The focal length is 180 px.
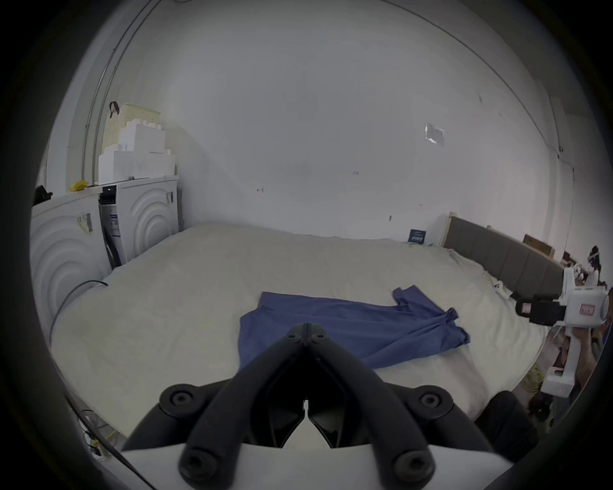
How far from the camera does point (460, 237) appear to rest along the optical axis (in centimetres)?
110.3

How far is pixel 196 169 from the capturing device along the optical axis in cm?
109.1

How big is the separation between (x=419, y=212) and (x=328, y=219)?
2.585 ft

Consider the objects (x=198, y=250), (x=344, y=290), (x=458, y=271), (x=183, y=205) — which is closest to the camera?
(x=344, y=290)

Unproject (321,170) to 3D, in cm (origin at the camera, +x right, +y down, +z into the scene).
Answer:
(10.0, -51.2, 116.4)

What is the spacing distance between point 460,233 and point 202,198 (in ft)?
6.60

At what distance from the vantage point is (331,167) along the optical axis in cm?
116.0

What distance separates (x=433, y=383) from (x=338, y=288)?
0.42 m

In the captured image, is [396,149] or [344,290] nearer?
[344,290]

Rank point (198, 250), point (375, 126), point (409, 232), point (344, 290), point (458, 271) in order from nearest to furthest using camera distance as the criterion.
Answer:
point (344, 290), point (198, 250), point (458, 271), point (375, 126), point (409, 232)

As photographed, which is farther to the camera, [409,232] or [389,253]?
[409,232]

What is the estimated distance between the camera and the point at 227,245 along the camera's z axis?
0.82 metres

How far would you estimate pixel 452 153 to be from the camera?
3.712 ft

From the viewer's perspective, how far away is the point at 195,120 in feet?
3.14

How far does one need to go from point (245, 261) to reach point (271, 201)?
624 mm

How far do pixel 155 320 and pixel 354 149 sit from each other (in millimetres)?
1376

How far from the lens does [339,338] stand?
39.5 cm

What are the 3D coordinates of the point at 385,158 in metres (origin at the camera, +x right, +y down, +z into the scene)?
(0.575, -0.638, 1.152)

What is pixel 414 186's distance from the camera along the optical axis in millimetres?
1232

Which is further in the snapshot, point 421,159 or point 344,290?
point 421,159

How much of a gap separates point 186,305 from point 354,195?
3.897 ft

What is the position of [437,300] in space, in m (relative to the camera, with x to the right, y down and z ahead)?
(0.524, 0.219, 0.586)

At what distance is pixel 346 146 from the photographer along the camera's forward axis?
3.655 ft
